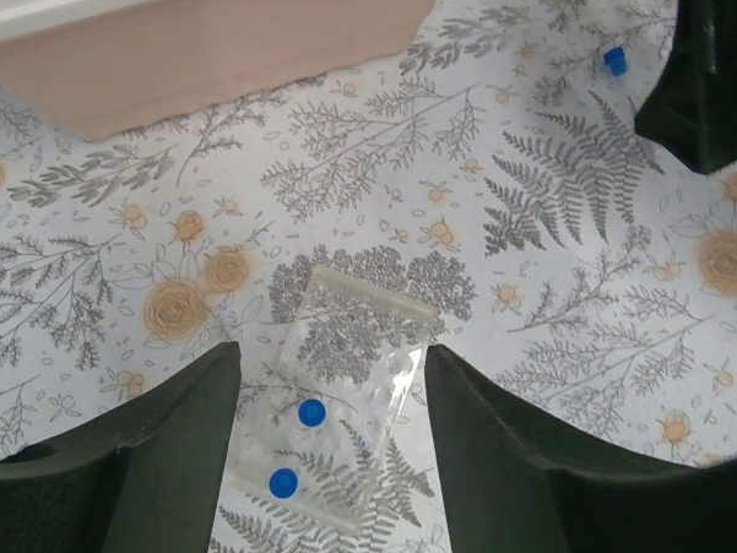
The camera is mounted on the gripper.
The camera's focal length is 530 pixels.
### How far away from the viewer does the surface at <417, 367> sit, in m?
approximately 0.333 meters

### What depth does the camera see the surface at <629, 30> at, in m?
approximately 0.397 meters

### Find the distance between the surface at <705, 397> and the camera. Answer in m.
approximately 0.344 meters

